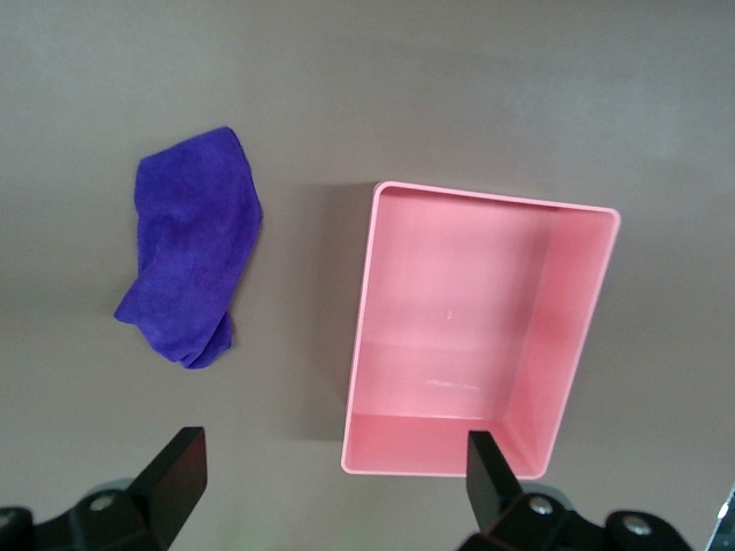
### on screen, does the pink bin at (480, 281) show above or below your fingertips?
The pink bin at (480, 281) appears above the fingertips in the picture.

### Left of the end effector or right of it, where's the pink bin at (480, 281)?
To reach the pink bin at (480, 281), the hand has to go right.

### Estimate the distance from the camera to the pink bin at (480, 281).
The pink bin at (480, 281) appears at a camera distance of 54 cm.

